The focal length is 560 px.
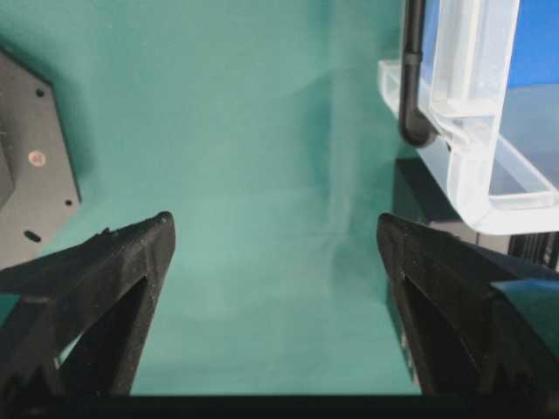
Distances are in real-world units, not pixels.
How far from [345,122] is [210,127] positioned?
0.094 metres

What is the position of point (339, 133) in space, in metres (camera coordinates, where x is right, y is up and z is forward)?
(0.049, 0.051, 0.396)

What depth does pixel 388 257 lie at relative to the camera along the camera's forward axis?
0.166m

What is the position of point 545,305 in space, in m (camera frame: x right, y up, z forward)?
(0.048, -0.017, 0.096)

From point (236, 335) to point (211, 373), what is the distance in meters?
0.050

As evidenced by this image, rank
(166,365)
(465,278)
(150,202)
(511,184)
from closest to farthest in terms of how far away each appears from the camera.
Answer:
(465,278)
(511,184)
(150,202)
(166,365)

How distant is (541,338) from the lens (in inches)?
3.48

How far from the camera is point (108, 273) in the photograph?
4.78 inches

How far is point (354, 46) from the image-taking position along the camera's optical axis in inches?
14.38

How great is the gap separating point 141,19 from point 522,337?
315mm

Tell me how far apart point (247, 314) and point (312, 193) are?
12.7 centimetres

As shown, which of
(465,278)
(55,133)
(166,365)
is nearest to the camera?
(465,278)

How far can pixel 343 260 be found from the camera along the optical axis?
1.484 ft

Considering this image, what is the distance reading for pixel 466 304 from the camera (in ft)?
0.366

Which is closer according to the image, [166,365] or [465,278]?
[465,278]

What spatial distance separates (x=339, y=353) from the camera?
0.505m

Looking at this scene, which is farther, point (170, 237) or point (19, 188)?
point (19, 188)

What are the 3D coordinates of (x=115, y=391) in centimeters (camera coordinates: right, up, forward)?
(-3.6, -4.3, 12.8)

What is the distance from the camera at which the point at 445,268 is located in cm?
12.1

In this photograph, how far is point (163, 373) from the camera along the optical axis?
1.642 ft

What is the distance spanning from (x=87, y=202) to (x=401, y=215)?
0.228m

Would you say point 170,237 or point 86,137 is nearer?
point 170,237

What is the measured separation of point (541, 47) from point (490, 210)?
0.541 ft
